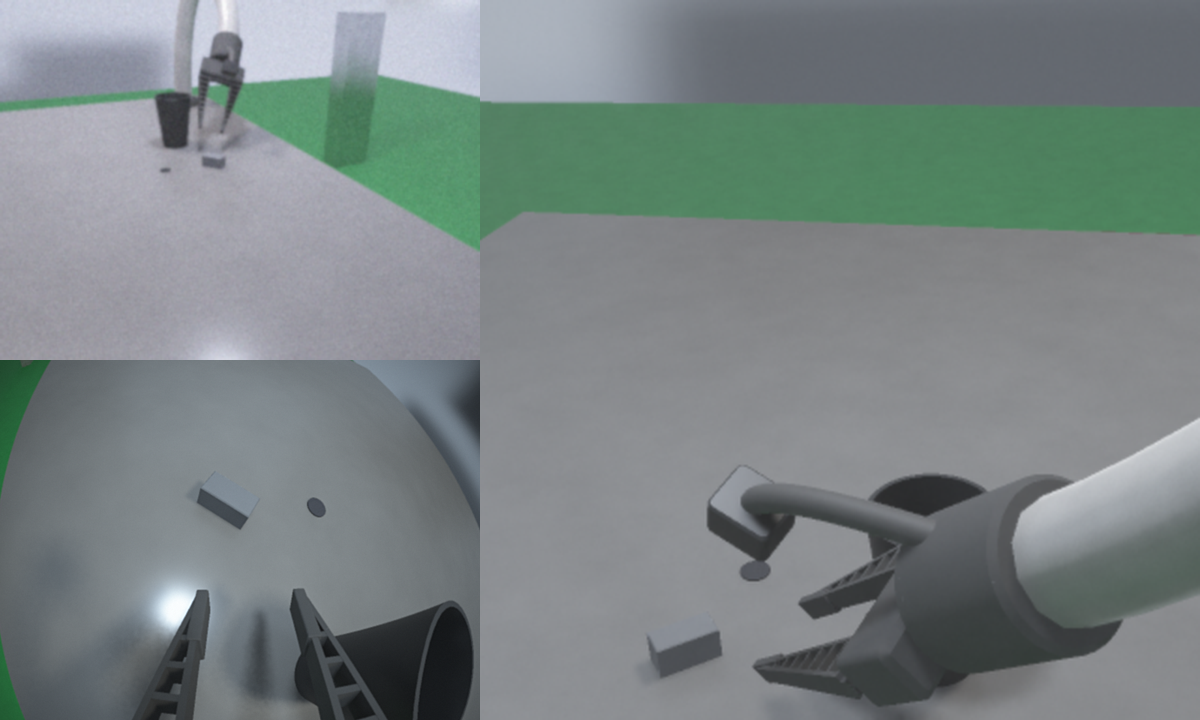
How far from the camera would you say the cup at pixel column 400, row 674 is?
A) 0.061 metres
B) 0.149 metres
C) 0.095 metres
A
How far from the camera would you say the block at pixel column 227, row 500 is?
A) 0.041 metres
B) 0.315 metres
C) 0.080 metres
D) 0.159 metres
D
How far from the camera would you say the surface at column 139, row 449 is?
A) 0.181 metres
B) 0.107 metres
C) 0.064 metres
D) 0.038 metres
A
